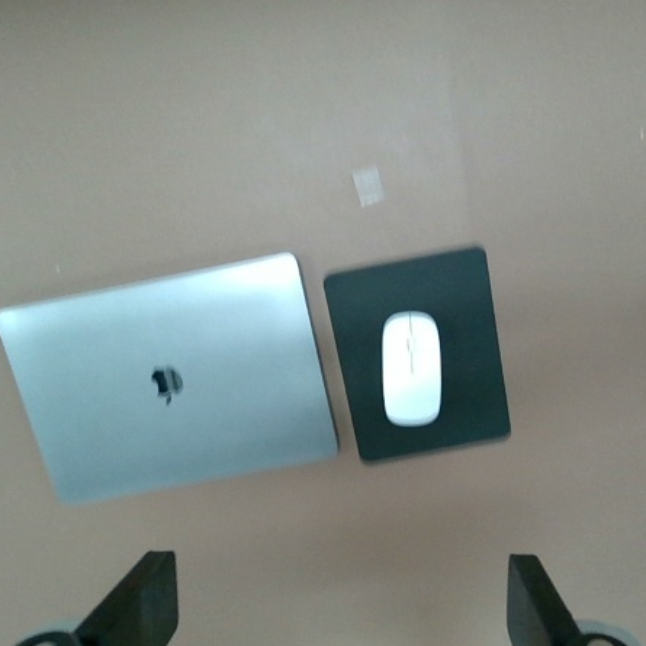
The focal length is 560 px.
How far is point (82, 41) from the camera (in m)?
0.504
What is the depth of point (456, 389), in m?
0.584
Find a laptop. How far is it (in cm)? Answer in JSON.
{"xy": [173, 381], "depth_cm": 56.9}
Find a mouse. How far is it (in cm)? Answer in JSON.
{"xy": [411, 354], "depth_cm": 56.6}
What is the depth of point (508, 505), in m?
0.614
